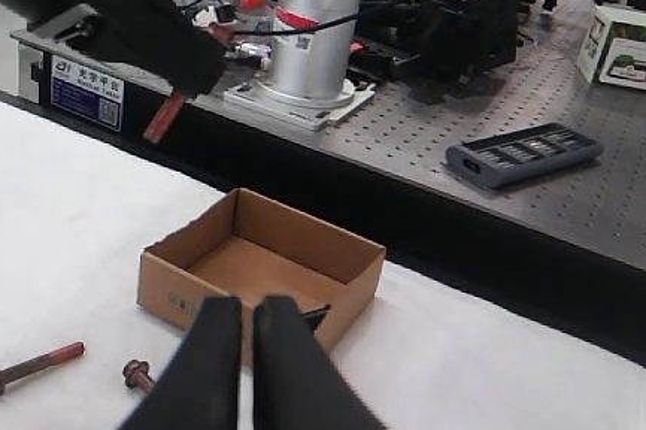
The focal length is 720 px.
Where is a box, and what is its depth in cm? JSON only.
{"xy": [264, 263], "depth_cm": 66.9}
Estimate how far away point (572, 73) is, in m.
1.046
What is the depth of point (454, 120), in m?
0.852
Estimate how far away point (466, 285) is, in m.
0.690
